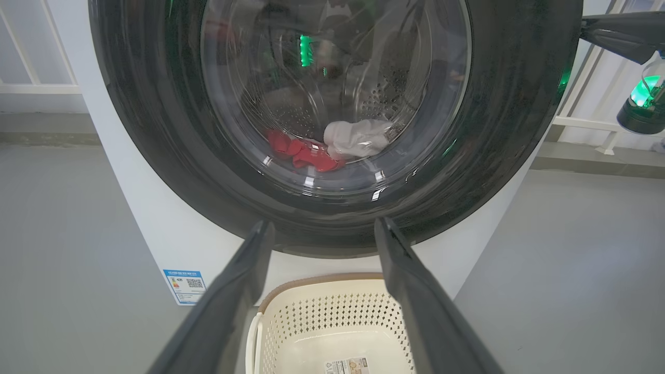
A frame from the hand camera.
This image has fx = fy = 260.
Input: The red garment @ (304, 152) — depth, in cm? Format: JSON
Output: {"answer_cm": 38.6}
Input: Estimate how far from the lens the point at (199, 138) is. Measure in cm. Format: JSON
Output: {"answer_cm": 28.5}
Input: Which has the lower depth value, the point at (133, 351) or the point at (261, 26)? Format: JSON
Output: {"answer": "point at (261, 26)"}
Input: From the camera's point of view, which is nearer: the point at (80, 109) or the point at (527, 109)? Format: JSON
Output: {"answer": "point at (527, 109)"}
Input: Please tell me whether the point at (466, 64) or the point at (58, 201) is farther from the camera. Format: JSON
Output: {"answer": "point at (58, 201)"}
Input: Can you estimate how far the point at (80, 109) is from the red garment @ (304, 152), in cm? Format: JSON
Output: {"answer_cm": 125.7}
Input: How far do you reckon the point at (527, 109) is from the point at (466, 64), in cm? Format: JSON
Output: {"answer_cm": 7.9}
